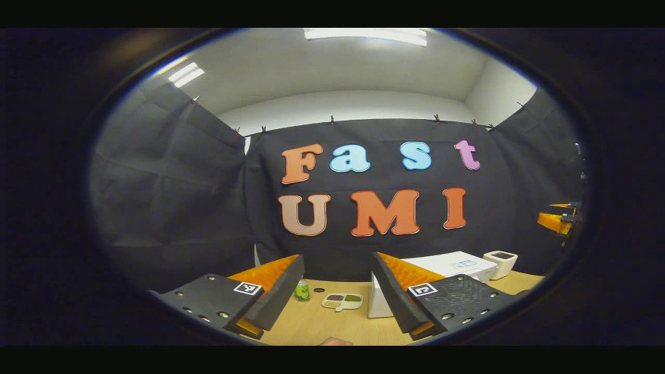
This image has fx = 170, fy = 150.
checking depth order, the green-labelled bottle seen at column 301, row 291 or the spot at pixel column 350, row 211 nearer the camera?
The green-labelled bottle seen at column 301, row 291, it seems.
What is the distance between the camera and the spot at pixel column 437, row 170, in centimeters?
That's 69.7 centimeters.
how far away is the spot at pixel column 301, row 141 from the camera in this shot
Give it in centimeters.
That's 85.4 centimeters.
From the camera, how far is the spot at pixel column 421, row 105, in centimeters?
Maybe 78.2 centimeters.
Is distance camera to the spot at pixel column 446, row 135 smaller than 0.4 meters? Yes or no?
no
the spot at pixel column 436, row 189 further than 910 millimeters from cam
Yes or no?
no
